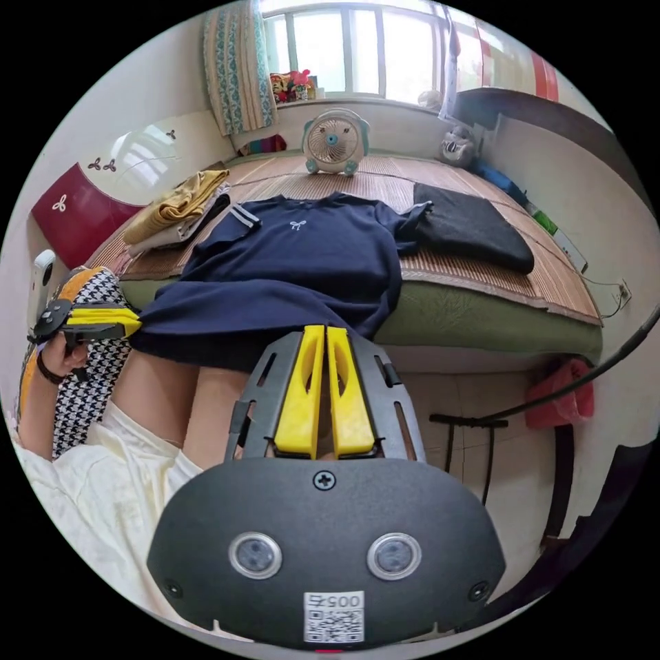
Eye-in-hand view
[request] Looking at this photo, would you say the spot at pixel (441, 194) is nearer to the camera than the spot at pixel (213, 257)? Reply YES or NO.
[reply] NO
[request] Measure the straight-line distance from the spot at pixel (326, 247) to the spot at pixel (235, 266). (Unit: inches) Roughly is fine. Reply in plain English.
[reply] Straight-line distance, the spot at pixel (326, 247) to the spot at pixel (235, 266): 9 inches.
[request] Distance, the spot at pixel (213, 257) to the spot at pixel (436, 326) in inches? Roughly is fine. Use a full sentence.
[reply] Taking depth into account, the spot at pixel (213, 257) and the spot at pixel (436, 326) are 22 inches apart.
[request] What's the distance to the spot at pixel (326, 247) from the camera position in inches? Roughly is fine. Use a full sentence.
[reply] The distance between the camera and the spot at pixel (326, 247) comes out to 17 inches.
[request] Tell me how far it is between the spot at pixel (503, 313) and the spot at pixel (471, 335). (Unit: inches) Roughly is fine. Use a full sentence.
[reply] Taking depth into account, the spot at pixel (503, 313) and the spot at pixel (471, 335) are 4 inches apart.
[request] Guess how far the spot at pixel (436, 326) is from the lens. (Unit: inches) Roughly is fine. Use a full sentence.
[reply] The scene depth at the spot at pixel (436, 326) is 15 inches.
